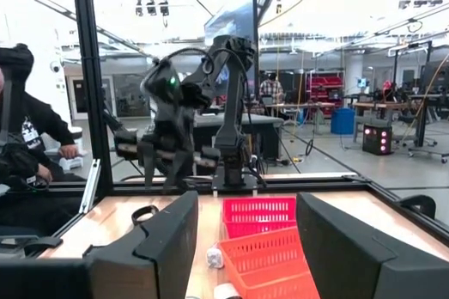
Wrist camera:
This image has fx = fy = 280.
1. As viewed from the wrist camera, by how much is the orange basket at [265, 262] above or below the gripper's line (millimetres)? Answer in JSON. Count up as positive.
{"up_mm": -262}
2. How big is the sideways gap from the hand to the orange basket at [265, 262], and which way (millimetres)? Answer in JSON. Count right as positive.
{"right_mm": 60}
3. Would the orange basket at [265, 262] remain out ahead of the end effector after it moves 500 millimetres forward? Answer in JSON.
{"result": false}
